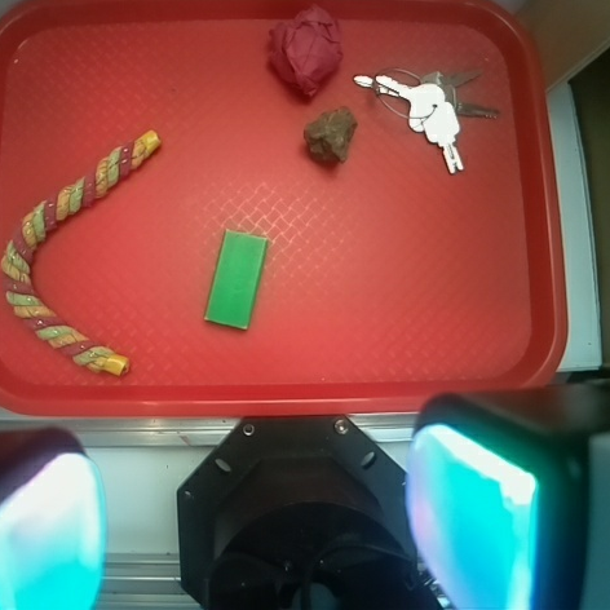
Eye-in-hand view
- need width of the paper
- 5.2 cm
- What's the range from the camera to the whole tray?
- 28.7 cm
